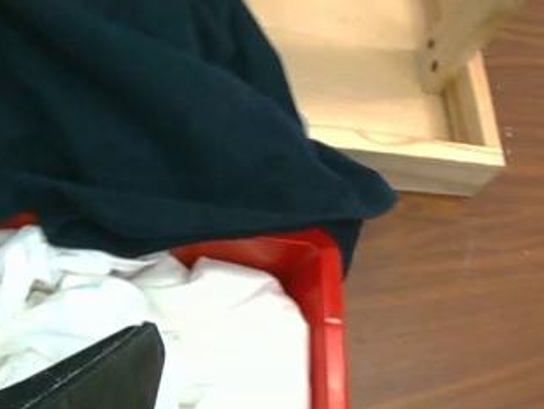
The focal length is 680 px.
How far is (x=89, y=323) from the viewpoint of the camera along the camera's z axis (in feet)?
1.086

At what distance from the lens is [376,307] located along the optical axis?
47.7 centimetres

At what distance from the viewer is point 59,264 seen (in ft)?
1.135

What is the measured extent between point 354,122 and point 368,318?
0.159m

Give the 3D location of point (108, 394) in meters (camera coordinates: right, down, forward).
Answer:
(-0.028, 0.033, 0.123)

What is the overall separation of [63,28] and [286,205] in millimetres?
134

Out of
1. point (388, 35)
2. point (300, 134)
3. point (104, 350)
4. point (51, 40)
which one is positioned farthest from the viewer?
point (388, 35)

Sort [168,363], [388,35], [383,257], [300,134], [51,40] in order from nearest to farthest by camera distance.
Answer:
[51,40], [168,363], [300,134], [383,257], [388,35]

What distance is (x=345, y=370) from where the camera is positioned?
14.52 inches

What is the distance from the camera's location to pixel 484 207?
54.4 cm

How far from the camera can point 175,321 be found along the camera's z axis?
1.208 feet

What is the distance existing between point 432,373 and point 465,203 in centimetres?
15.0

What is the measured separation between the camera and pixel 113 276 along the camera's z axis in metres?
0.357

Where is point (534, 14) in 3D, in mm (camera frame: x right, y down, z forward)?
(274, -200, 677)

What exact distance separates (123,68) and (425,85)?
33.0cm

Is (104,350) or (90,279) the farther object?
(90,279)

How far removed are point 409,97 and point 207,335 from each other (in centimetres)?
29.5

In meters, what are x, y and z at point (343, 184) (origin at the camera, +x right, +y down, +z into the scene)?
(0.042, -0.011, 0.385)

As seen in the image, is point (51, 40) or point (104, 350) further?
point (51, 40)

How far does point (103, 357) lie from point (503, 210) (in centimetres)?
48.3

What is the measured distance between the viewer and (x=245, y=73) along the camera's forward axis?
40.0 cm

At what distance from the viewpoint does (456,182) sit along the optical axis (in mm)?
524
